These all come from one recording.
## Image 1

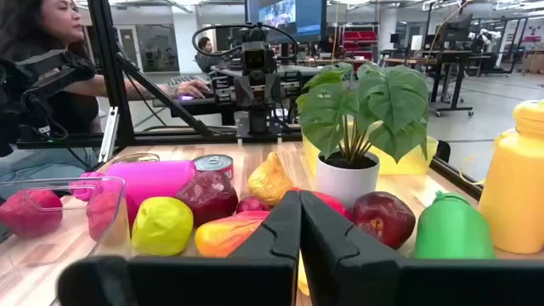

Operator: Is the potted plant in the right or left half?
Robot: Right.
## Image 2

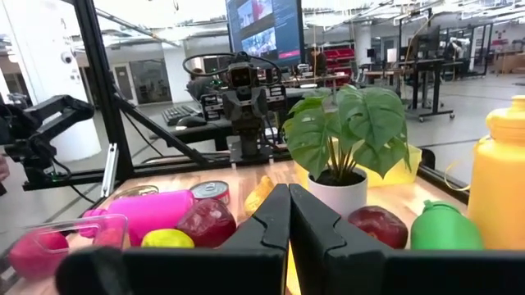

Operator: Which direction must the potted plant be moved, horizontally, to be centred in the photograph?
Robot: Left.
